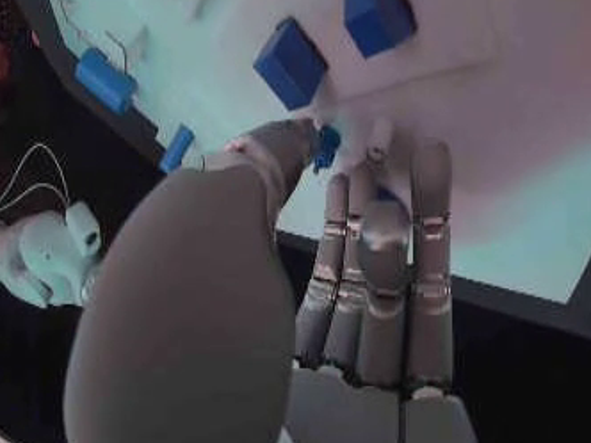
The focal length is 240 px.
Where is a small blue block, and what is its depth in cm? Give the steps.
Pixel: (292, 66)
Endpoints: (271, 40), (314, 92)
Apparent size = sqrt((314 - 271)^2 + (92 - 40)^2) = 67 px
Real size ≈ 2.0 cm
Depth = focal length * real size / apparent size = 240 * 2.0 / 67 = 7.2 cm
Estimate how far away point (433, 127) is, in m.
0.078
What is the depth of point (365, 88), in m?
0.079
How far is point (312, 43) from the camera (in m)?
0.076
